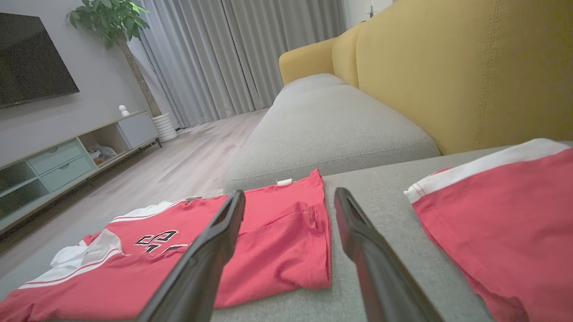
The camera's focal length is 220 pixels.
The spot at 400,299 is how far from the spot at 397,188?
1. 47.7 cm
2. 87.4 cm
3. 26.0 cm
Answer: 3
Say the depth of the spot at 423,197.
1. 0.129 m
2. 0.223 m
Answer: 2
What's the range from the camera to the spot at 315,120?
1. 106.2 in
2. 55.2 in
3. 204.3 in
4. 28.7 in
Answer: 4
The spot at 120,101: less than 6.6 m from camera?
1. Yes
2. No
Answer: 1
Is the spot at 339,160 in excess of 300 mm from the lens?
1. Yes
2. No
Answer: 1
